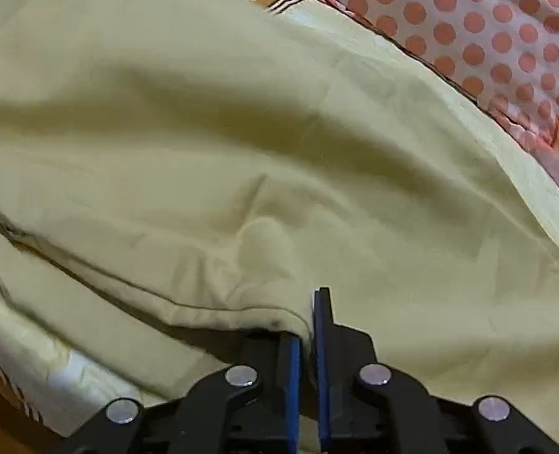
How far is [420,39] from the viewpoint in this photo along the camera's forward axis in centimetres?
41.2

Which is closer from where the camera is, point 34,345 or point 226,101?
point 34,345

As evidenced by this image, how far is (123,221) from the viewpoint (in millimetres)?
127

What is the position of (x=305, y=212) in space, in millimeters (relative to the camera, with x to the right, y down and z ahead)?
(12, -7, 171)

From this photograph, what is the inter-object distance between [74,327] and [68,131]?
8.0 cm

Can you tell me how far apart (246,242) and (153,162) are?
2.08 inches

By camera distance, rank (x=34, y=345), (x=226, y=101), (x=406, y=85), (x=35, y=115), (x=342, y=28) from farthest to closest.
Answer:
(x=342, y=28), (x=406, y=85), (x=226, y=101), (x=35, y=115), (x=34, y=345)

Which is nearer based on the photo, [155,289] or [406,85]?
[155,289]

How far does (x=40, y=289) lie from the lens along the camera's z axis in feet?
0.347

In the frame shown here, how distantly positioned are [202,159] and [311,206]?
5.3cm

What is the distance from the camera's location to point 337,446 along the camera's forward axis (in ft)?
0.214

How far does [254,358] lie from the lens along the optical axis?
0.291ft

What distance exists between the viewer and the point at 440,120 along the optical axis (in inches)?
9.09

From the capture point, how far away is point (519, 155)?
1.321 feet

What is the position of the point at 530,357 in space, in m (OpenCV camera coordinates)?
(0.142, 0.078, 0.178)

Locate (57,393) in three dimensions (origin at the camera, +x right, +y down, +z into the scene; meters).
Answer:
(-0.075, 0.056, 0.104)

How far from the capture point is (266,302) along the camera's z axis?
10.5 cm

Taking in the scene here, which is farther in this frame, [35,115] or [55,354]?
[35,115]

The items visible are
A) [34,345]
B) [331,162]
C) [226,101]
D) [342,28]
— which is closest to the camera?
[34,345]

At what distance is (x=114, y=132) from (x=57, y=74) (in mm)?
39

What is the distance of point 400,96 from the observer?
228 millimetres
